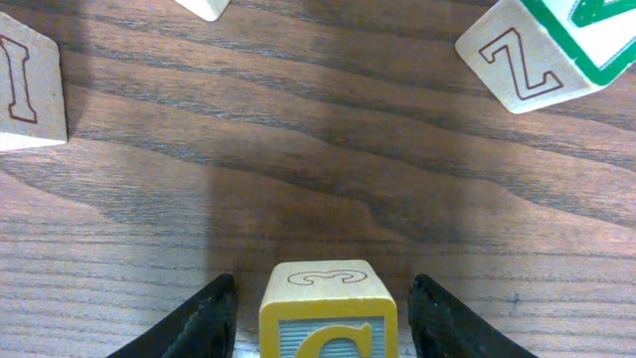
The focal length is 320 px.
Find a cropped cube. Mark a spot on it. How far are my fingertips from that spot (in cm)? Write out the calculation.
Where the fingertips would meet: at (317, 293), depth ≈ 9.5 cm
Cropped cube: at (328, 306), depth ≈ 6.7 cm
Forward = object depth − fingertip depth = 6.7 − 9.5 = -2.8 cm
Right of the fingertips ≈ 0.3 cm
Down from the fingertips ≈ -0.7 cm
Straight-line distance = √(forward² + right² + down²) = √((-2.8)² + 0.3² + (-0.7)²) = 2.9 cm
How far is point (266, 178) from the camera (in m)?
0.097
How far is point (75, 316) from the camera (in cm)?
9.5
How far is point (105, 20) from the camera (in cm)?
9.4
